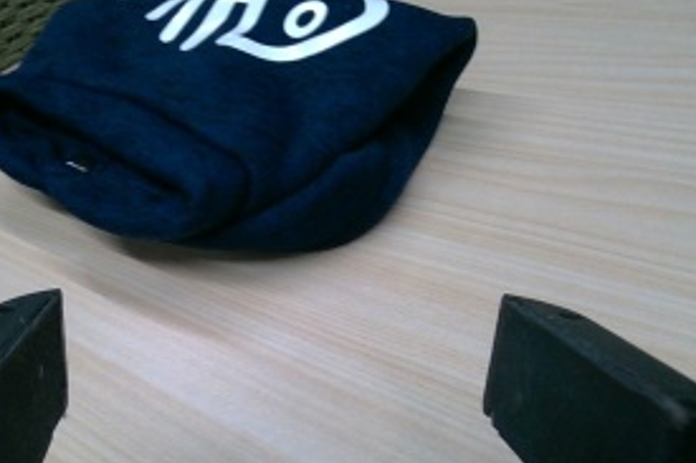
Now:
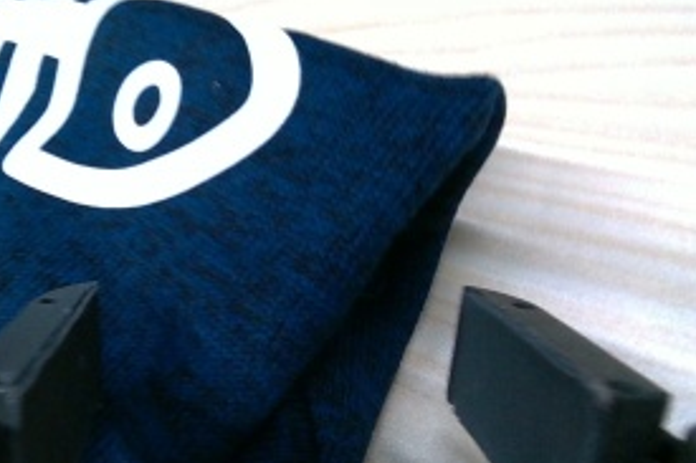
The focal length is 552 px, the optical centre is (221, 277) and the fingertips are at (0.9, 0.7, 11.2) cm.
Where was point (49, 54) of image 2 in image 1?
[239, 1]
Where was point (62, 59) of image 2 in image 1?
[249, 2]
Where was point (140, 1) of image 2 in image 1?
out of view
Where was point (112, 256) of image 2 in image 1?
[285, 77]
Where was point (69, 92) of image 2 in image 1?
[255, 15]
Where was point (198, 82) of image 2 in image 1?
[337, 6]
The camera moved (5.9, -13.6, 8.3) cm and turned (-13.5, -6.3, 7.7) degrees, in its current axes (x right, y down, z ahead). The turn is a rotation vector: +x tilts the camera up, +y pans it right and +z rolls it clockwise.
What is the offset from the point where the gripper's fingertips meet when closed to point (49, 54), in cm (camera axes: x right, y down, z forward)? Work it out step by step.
In image 1: (239, 1)
Lens distortion: small
With the camera's turn undone = (239, 1) rotated by (13.5, 6.3, -7.7) degrees = (255, -194)
Disparity in y = -194 - 54 = -248 px
Pixels from centre = -194 - 277 = -471 px
Depth = (focal length * move down - pixels from centre * move ahead) / disparity = (552 * (-13.6) - (-471) * 8.3) / (-248) = (-7507.2 - (-3909.3)) / (-248) = -3597.9 / (-248) = 14.5 cm
Right of the camera = (x - centre x) * depth / focal length = (49 - 221) * 14.5 / 552 = -4.5 cm
Down from the camera = (y - centre y) * depth / focal length = (54 - 277) * 14.5 / 552 = -5.9 cm
Offset = (right, down, depth) - fingertips = (-4.5, -5.9, 14.5) - (0.9, 0.7, 11.2) = (-5.4, -6.6, 3.3) cm
Between the fingers? no
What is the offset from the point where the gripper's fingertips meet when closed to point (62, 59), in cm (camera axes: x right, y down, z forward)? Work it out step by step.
In image 1: (249, 2)
Lens distortion: small
With the camera's turn undone = (249, 2) rotated by (13.5, 6.3, -7.7) degrees = (267, -195)
Disparity in y = -195 - 59 = -254 px
Pixels from centre = -195 - 277 = -472 px
Depth = (focal length * move down - pixels from centre * move ahead) / disparity = (552 * (-13.6) - (-472) * 8.3) / (-254) = (-7507.2 - (-3917.6)) / (-254) = -3589.6 / (-254) = 14.1 cm
Right of the camera = (x - centre x) * depth / focal length = (62 - 221) * 14.1 / 552 = -4.1 cm
Down from the camera = (y - centre y) * depth / focal length = (59 - 277) * 14.1 / 552 = -5.6 cm
Offset = (right, down, depth) - fingertips = (-4.1, -5.6, 14.1) - (0.9, 0.7, 11.2) = (-5.0, -6.3, 2.9) cm
Between the fingers? no
